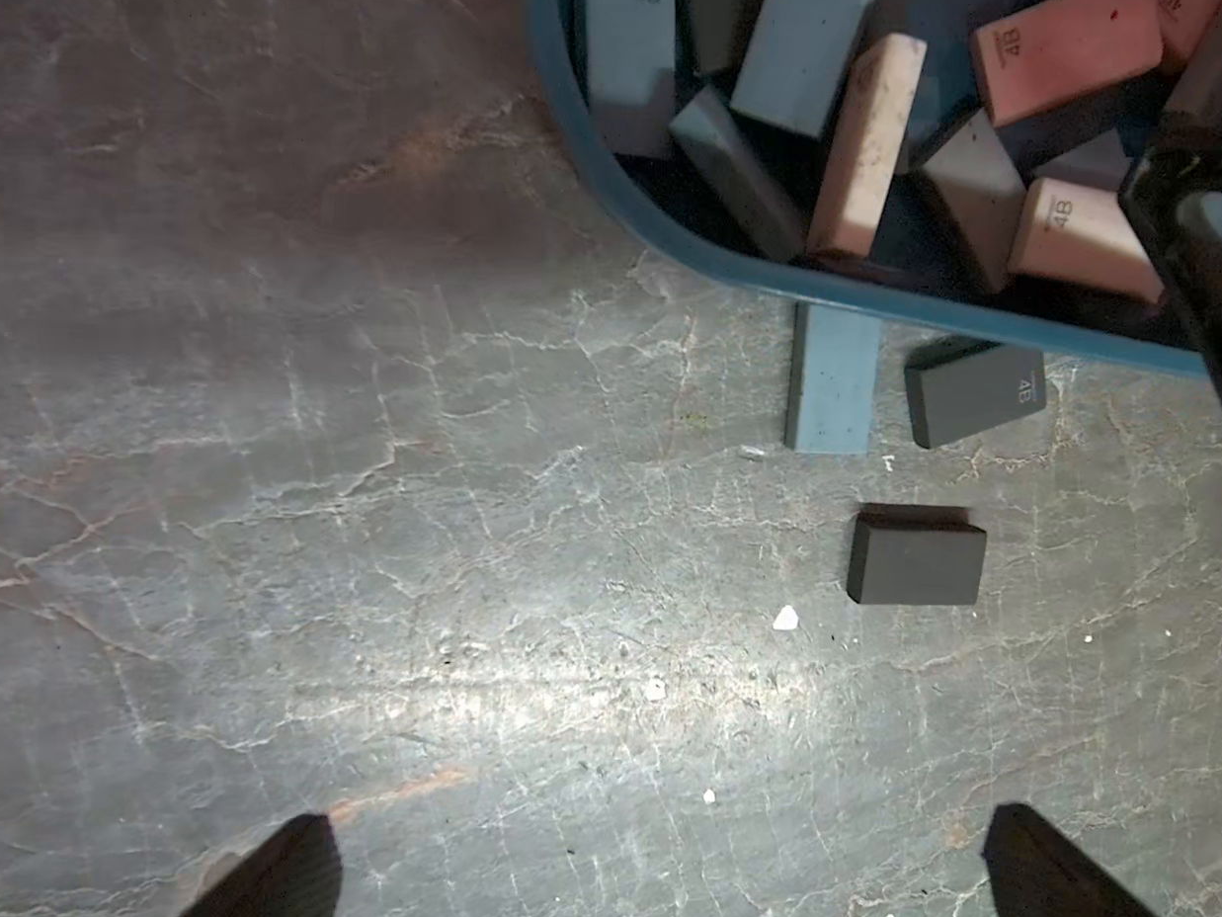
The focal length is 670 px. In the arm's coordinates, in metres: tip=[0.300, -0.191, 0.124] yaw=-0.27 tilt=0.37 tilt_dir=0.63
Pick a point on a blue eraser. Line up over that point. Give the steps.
Blue eraser: pixel (832, 390)
Going straight down, the gripper lands at: (573, 576)
Error right in the image: about 0.078 m
Error up in the image: about 0.053 m
Image right, in the arm's axes = (cos(yaw), sin(yaw)) = (cos(-0.27), sin(-0.27)) = (0.964, -0.267)
Image up, in the arm's axes = (-sin(yaw), cos(yaw)) = (0.267, 0.964)
Move = error right * image right + error up * image up = 0.078 * (0.964, -0.267) + 0.053 * (0.267, 0.964) = (0.089, 0.030) m
Goal = tip + move = (0.300, -0.191) + (0.089, 0.030) = (0.389, -0.161) m
Distance to move = sqrt(0.089^2 + 0.030^2) = 0.094 m
Lined up before moving (within 0.02 m)? 0.094 >= 0.02, so no
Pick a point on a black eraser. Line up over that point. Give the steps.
Black eraser: pixel (916, 554)
Going straight down, the gripper lands at: (573, 576)
Error right in the image: about 0.112 m
Error up in the image: about 0.002 m
Image right, in the arm's axes = (cos(yaw), sin(yaw)) = (cos(-0.27), sin(-0.27)) = (0.964, -0.267)
Image up, in the arm's axes = (-sin(yaw), cos(yaw)) = (0.267, 0.964)
Move = error right * image right + error up * image up = 0.112 * (0.964, -0.267) + 0.002 * (0.267, 0.964) = (0.109, -0.028) m
Goal = tip + move = (0.300, -0.191) + (0.109, -0.028) = (0.409, -0.219) m
Distance to move = sqrt(0.109^2 + (-0.028)^2) = 0.113 m
Lined up before moving (within 0.02 m)? 0.113 >= 0.02, so no
